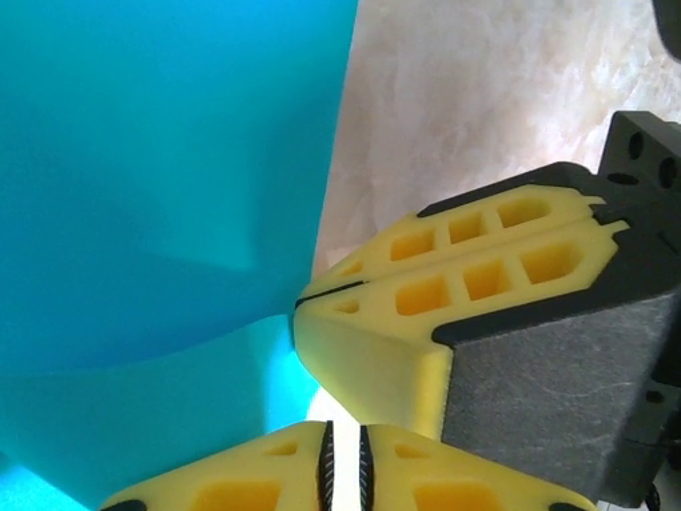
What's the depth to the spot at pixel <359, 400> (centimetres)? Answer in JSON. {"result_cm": 10.4}
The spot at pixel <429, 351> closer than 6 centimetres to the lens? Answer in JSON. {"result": false}
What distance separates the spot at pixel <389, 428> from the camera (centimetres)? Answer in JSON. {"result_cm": 8.6}
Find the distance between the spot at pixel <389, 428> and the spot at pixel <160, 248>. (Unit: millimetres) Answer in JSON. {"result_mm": 52}
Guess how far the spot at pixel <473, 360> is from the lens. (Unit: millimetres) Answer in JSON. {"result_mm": 84}
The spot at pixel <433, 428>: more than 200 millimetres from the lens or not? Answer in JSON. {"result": false}
